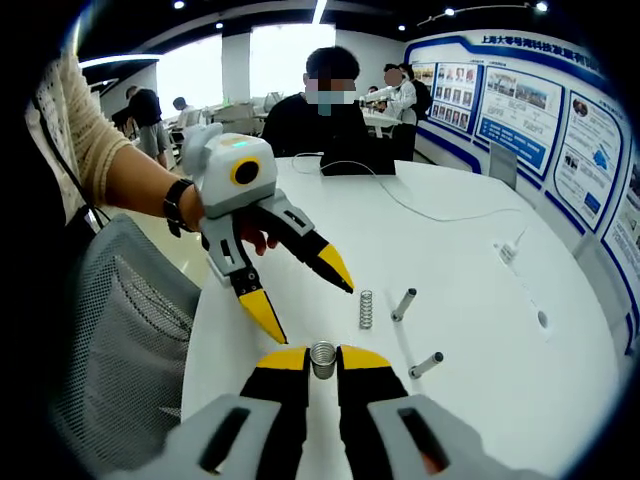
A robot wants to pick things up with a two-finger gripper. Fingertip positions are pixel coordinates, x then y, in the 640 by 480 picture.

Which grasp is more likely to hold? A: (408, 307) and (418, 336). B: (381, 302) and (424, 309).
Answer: B

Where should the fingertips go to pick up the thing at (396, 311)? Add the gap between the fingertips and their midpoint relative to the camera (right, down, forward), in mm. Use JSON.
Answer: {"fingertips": [[402, 296], [405, 317]], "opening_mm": 31, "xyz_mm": [96, 71, 234]}

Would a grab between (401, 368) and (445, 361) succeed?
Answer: Yes

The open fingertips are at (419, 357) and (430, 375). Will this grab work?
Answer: Yes

